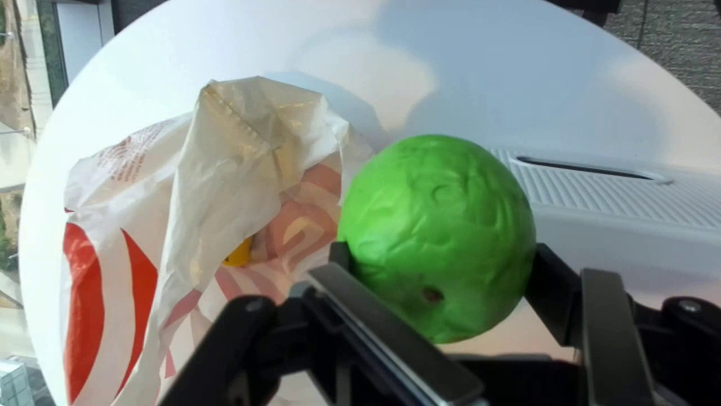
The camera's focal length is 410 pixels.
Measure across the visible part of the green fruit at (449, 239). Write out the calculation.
True size ≈ 7.1 cm
Edges: (367, 164), (518, 301)
Apparent size = √((518 − 367)² + (301 − 164)²) = 204 px
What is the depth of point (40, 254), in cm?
59.4
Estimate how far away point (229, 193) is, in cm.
33.4
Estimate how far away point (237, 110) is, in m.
0.347
